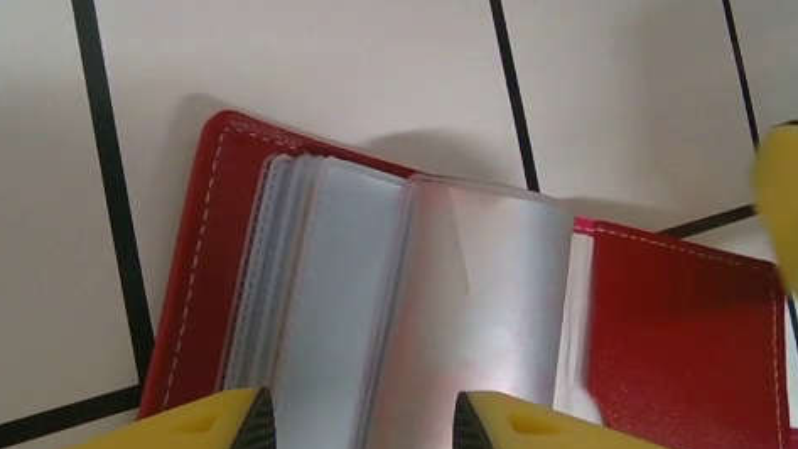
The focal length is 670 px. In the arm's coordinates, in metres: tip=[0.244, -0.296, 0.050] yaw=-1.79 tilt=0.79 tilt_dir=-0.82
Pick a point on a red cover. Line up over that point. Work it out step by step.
Red cover: pixel (679, 351)
Where the gripper would land: (285, 394)
Gap right in the picture ≈ 0.105 m
Gap up in the picture ≈ 0.002 m
Picture right, in the arm's axes = (cos(yaw), sin(yaw)) = (cos(-1.79), sin(-1.79)) = (-0.217, -0.976)
Picture up, in the arm's axes = (-sin(yaw), cos(yaw)) = (0.976, -0.217)
Move = gap right × picture right + gap up × picture up = 0.105 × (-0.217, -0.976) + 0.002 × (0.976, -0.217) = (-0.021, -0.103) m
New position = tip + move = (0.244, -0.296) + (-0.021, -0.103) = (0.223, -0.399) m
Length of the move = √((-0.021)² + (-0.103)²) = 0.105 m
Lined up already (within 0.02 m)? 0.105 ≥ 0.02, so no
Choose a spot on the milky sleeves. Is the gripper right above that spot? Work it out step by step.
Milky sleeves: pixel (400, 326)
Where the gripper would land: (285, 394)
Gap right in the picture ≈ 0.020 m
Gap up in the picture ≈ 0.011 m
Picture right, in the arm's axes = (cos(yaw), sin(yaw)) = (cos(-1.79), sin(-1.79)) = (-0.217, -0.976)
Picture up, in the arm's axes = (-sin(yaw), cos(yaw)) = (0.976, -0.217)
Move = gap right × picture right + gap up × picture up = 0.020 × (-0.217, -0.976) + 0.011 × (0.976, -0.217) = (0.006, -0.022) m
New position = tip + move = (0.244, -0.296) + (0.006, -0.022) = (0.250, -0.318) m
Length of the move = √(0.006² + (-0.022)²) = 0.023 m
Lined up (within 0.02 m)? 0.023 ≥ 0.02, so no
